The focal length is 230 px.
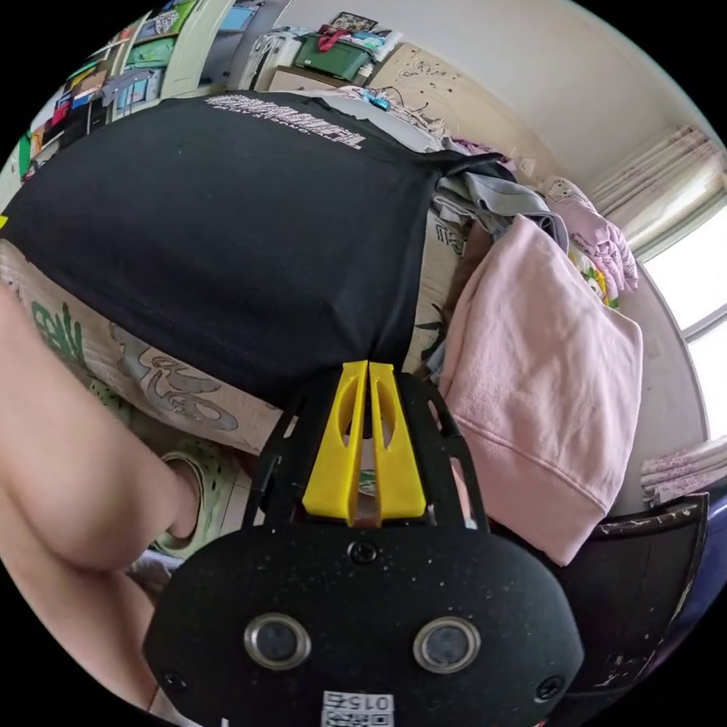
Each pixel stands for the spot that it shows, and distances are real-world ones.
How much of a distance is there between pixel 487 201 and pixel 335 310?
399 millimetres

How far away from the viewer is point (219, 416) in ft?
0.594

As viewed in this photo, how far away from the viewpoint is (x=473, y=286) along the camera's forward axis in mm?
241

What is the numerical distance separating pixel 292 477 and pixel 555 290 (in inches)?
12.78

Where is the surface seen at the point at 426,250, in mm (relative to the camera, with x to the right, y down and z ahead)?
(89, -159, 304)

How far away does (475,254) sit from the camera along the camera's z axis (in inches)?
12.47

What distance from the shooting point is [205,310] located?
137 mm

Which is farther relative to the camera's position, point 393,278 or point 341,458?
point 393,278

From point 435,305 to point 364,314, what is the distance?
11.9 cm

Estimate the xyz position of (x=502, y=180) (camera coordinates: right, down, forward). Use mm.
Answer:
(281, -378, 346)

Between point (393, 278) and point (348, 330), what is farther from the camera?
point (393, 278)

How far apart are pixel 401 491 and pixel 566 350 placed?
239mm

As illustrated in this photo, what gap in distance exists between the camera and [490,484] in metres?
0.181

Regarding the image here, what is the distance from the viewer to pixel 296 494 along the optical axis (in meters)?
0.060

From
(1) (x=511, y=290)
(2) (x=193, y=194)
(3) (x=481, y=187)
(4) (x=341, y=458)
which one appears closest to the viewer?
(4) (x=341, y=458)

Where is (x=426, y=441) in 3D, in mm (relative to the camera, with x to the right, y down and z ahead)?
(22, 27, 76)

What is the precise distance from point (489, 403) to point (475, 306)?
9.6 cm

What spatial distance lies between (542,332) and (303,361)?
9.12 inches

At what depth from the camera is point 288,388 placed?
15.2 centimetres

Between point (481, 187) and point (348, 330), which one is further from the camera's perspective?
point (481, 187)

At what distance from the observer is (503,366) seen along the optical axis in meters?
0.184

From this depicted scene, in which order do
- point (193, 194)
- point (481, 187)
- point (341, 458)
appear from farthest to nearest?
point (481, 187), point (193, 194), point (341, 458)

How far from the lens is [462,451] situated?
0.073m
